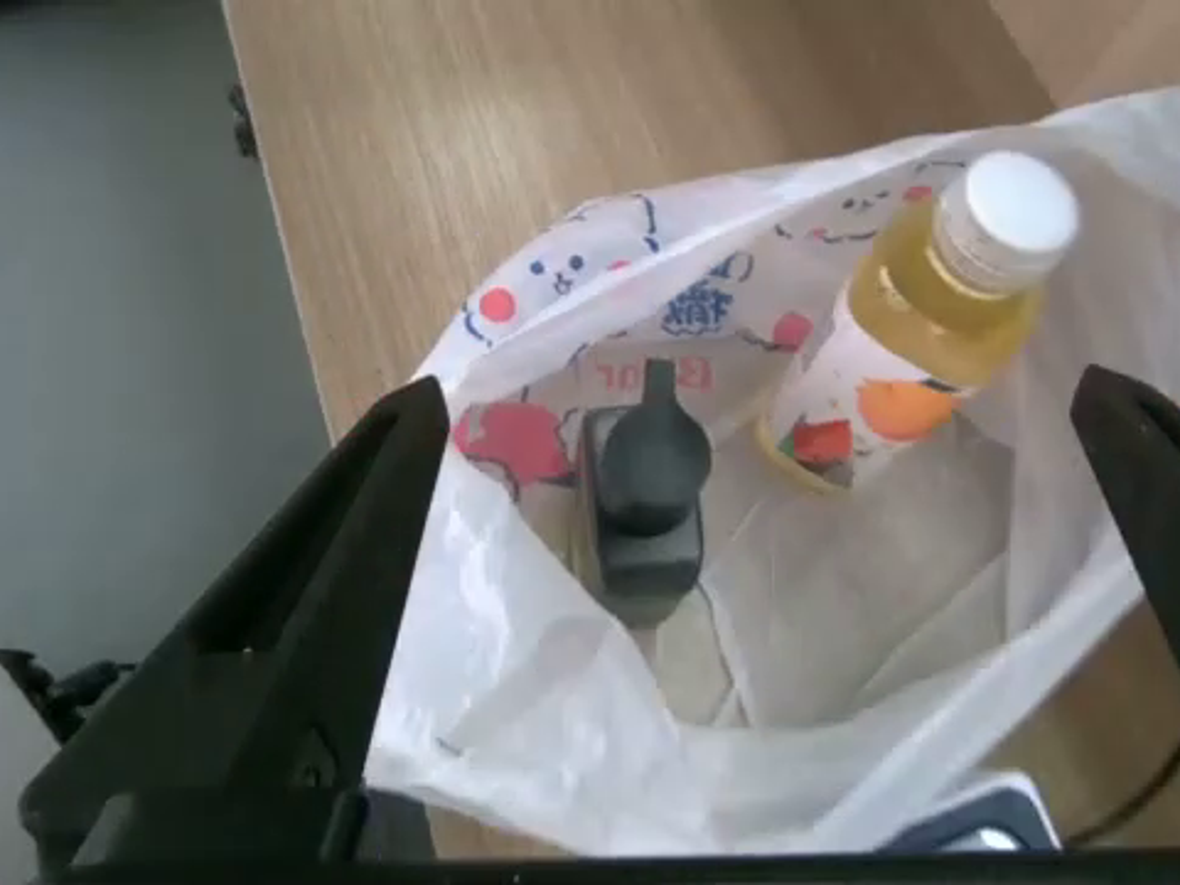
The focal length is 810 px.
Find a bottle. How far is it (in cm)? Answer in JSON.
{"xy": [937, 298], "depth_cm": 26.1}
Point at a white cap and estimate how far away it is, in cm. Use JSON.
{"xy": [1004, 232], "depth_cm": 23.4}
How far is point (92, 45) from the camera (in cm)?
124.8
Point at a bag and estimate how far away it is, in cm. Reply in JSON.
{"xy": [932, 591], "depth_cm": 37.5}
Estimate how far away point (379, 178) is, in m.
0.415
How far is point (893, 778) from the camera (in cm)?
24.5
